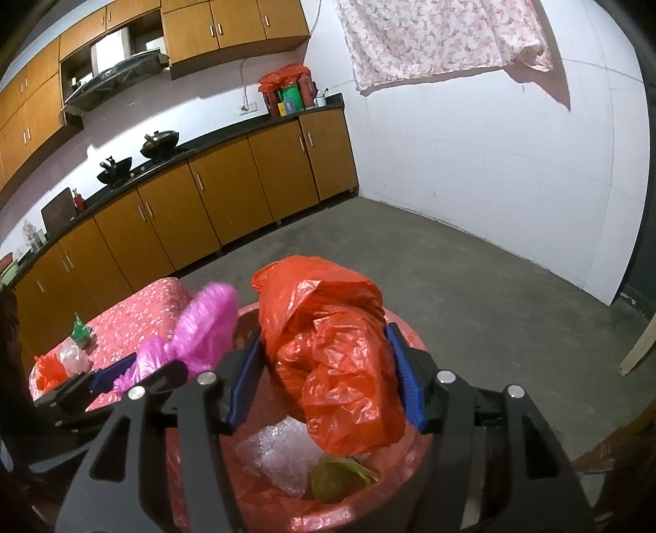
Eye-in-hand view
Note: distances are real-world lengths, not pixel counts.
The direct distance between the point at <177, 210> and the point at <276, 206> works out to 0.70 meters.
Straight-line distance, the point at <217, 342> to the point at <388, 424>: 0.14 meters.
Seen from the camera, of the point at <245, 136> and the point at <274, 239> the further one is the point at <274, 239>.
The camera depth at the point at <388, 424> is 0.07 meters.
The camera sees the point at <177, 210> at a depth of 1.40 meters.
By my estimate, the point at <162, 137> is 1.26 meters from the camera.
